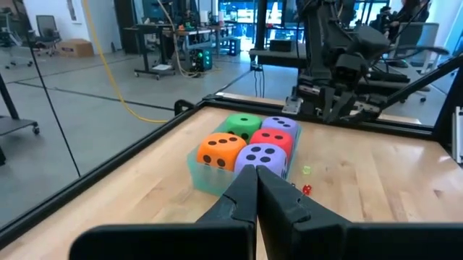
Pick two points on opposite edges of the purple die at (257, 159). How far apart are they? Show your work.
Physical size ≈ 8.5 cm
Endpoints: (237, 157), (286, 162)
Size in the image = √((286 - 237)² + (162 - 157)²) = 49 px
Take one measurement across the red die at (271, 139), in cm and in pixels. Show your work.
Physical size ≈ 8.0 cm
Endpoints: (254, 132), (291, 147)
Size in the image = √((291 - 254)² + (147 - 132)²) = 40 px
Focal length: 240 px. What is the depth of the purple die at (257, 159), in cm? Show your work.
Depth = focal length × physical size / size in the image = 240 × 8.5 / 49 = 41.6 cm
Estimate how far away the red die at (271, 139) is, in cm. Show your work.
Depth = focal length × physical size / size in the image = 240 × 8.0 / 40 = 48.0 cm
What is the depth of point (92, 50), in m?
5.831
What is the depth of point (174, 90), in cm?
382.2
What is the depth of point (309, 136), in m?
0.664
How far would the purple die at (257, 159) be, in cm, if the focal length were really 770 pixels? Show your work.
Depth = focal length × physical size / size in the image = 770 × 8.5 / 49 = 133.6 cm
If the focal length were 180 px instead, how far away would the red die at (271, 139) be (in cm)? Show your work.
Depth = focal length × physical size / size in the image = 180 × 8.0 / 40 = 36.0 cm
